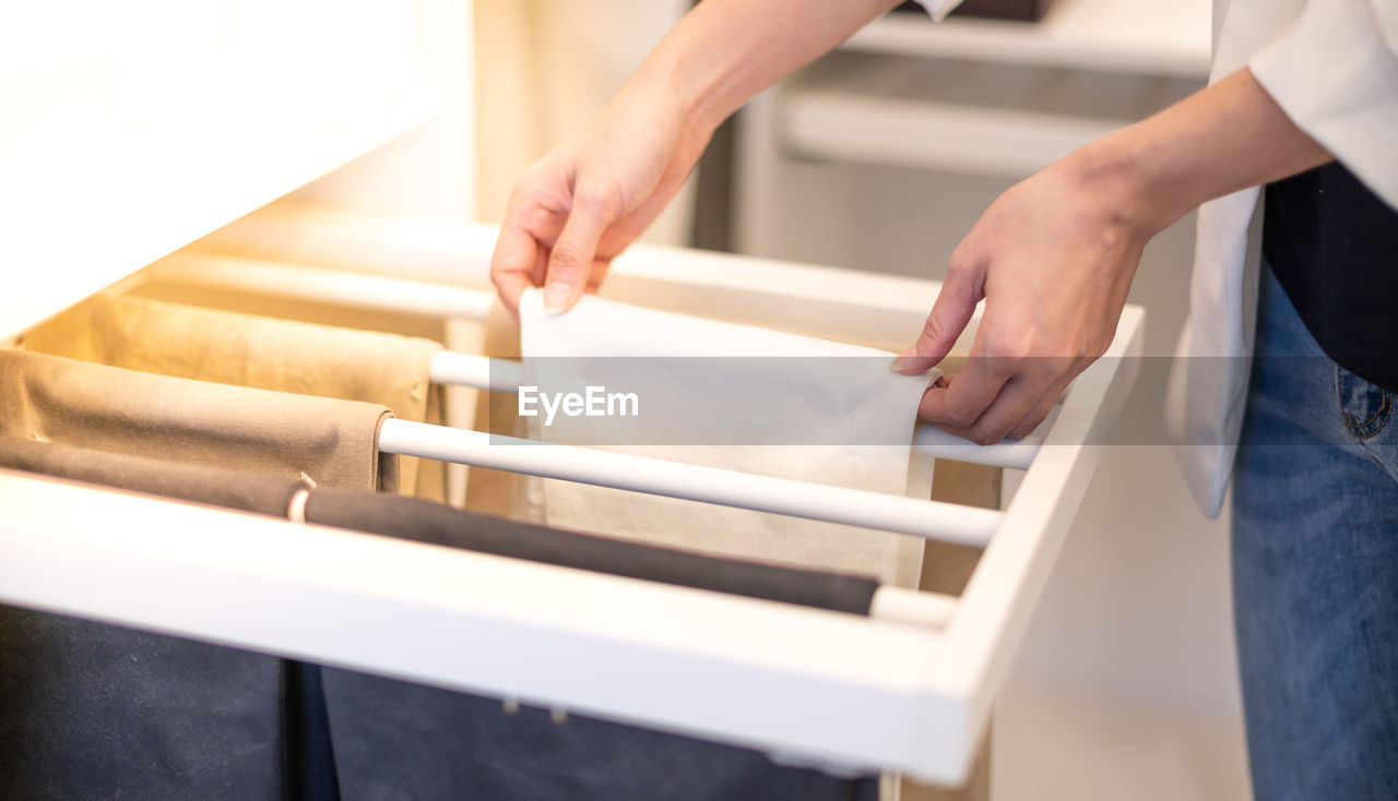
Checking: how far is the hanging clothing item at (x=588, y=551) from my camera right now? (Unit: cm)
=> 62.6 cm
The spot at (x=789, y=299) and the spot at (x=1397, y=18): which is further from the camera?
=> the spot at (x=789, y=299)
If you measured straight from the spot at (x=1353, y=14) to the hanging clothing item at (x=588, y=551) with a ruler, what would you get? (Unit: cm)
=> 34.9 cm
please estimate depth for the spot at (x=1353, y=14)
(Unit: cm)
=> 63.9 cm
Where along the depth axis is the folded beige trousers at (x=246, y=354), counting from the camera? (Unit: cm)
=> 79.9 cm
